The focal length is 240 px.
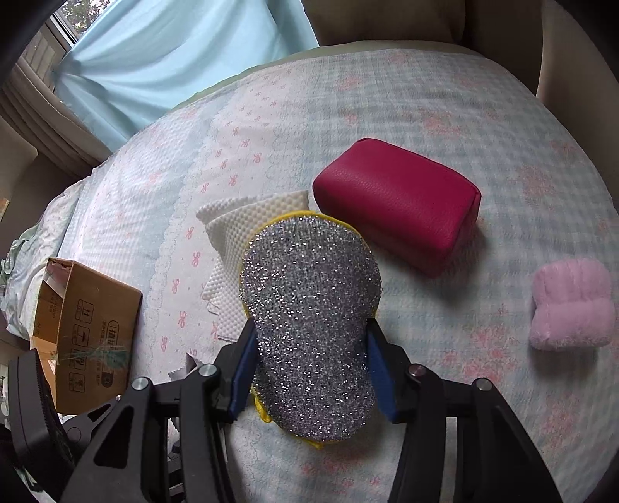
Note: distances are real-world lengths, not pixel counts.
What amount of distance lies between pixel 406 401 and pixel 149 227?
1.189 ft

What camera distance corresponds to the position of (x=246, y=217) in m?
0.16

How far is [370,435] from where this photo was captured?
11.9 centimetres

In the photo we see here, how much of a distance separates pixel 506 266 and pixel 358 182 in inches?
4.78

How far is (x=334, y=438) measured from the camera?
9.1 centimetres

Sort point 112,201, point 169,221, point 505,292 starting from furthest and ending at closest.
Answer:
point 112,201, point 169,221, point 505,292

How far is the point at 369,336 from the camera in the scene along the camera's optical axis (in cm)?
10.3

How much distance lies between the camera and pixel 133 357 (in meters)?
0.21

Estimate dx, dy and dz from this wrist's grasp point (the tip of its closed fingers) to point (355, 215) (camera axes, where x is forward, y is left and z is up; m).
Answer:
(0.018, -0.027, 0.068)

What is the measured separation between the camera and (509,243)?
0.13 m

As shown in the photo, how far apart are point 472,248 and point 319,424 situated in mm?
146

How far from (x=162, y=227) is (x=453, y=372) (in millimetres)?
347

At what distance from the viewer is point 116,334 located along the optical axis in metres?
0.19

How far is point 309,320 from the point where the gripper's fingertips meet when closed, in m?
0.03

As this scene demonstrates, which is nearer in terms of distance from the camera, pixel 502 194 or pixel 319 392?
pixel 319 392

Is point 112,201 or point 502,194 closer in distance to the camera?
point 502,194

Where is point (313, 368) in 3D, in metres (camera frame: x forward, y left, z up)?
(0.100, -0.001, -0.046)

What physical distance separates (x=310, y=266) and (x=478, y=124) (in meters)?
0.24

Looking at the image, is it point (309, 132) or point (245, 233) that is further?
point (309, 132)

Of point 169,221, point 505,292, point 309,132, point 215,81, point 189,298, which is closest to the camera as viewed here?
point 505,292

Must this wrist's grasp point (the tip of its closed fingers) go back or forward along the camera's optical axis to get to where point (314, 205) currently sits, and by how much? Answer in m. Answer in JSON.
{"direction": "forward", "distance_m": 0.068}

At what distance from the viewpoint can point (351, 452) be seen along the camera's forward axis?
0.12 metres

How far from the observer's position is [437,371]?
0.392ft

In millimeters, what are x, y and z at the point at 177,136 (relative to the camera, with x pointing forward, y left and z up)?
(381, 275, 267)

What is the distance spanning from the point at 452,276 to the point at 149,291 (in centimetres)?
30.7

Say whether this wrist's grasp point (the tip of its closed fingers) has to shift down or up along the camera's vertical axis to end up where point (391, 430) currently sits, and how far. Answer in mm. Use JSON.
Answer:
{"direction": "down", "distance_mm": 67}

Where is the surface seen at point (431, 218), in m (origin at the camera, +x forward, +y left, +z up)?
(0.119, -0.068, 0.026)
